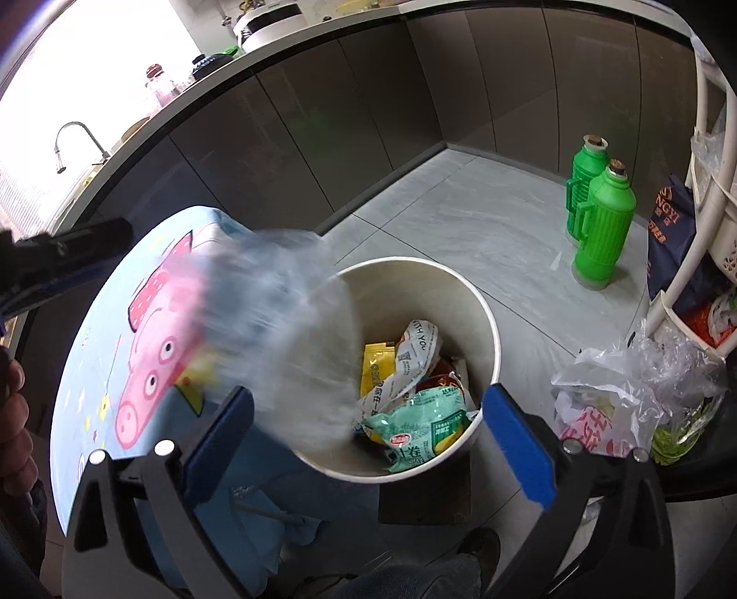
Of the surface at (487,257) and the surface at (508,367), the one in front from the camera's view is the surface at (508,367).
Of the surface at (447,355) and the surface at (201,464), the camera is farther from the surface at (447,355).
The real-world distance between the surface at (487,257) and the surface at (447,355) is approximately 0.569m.
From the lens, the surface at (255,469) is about 0.206m away.
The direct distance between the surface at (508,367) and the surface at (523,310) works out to 0.168m.
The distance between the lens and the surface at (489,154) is 1.065m.
